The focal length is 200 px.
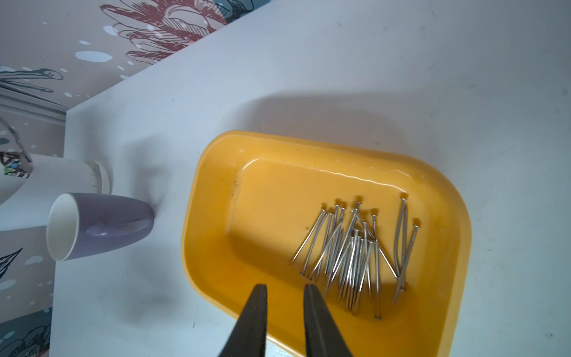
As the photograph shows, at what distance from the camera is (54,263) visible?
1.627 ft

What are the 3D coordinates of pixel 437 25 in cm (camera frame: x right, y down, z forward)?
(15.1, -14.2, 20.5)

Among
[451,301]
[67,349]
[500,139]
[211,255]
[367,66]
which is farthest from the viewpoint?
[67,349]

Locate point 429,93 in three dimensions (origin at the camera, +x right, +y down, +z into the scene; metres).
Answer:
(0.141, -0.078, 0.202)

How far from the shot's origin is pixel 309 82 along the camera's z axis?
253 millimetres

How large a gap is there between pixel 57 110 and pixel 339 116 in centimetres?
68.6

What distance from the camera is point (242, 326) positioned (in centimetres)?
6.9

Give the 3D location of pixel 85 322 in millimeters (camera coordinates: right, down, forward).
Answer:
(-385, 257, 392)

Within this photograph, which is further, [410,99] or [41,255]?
[41,255]

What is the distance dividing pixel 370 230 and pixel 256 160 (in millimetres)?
153

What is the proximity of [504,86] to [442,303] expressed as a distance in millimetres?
180

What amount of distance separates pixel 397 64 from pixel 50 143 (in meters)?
0.768

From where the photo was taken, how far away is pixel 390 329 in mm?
195

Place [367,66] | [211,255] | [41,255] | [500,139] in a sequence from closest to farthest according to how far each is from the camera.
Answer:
[500,139]
[367,66]
[211,255]
[41,255]

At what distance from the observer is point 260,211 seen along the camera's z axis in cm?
25.9

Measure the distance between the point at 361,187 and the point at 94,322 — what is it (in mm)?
524

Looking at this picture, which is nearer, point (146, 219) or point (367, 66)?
point (367, 66)

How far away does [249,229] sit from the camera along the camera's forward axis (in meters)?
0.263

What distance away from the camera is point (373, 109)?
22.1 centimetres

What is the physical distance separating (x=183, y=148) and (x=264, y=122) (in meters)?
0.149

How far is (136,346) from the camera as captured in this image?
330mm

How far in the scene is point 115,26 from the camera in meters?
0.331

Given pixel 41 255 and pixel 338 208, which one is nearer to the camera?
pixel 338 208
